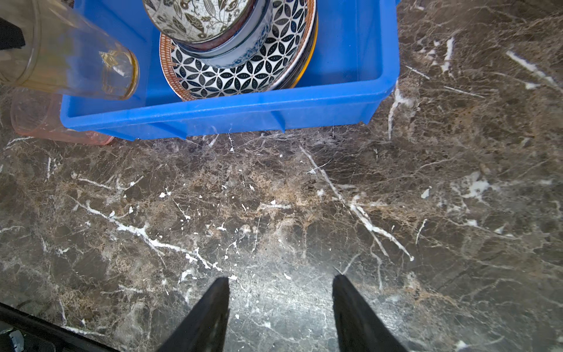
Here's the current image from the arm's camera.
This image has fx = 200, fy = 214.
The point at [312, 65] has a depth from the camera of twenty-six centimetres.
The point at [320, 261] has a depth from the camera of twenty-three centimetres.
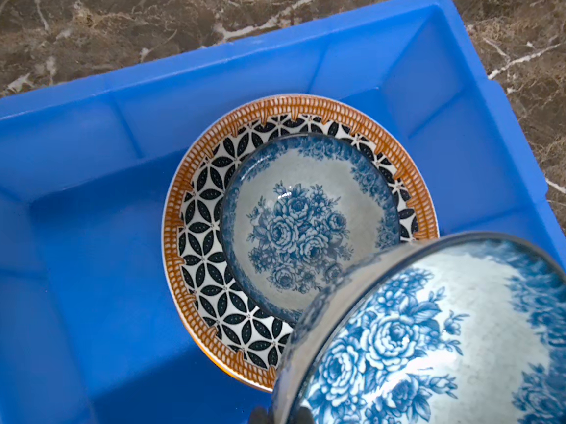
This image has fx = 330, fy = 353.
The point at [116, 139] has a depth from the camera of twenty-four centimetres.
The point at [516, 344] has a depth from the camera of twelve centimetres.
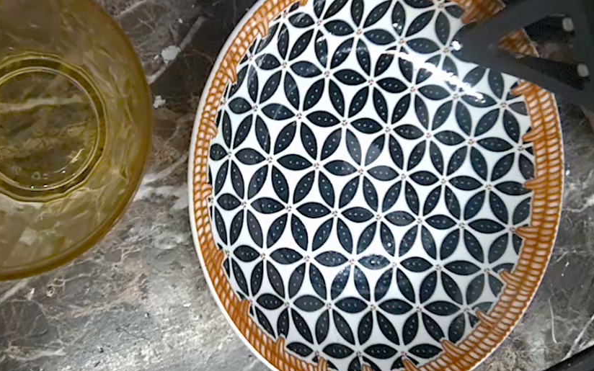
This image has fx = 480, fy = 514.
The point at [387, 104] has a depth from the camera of twenty-seven centimetres.
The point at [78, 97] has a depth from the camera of twenty-one centimetres.
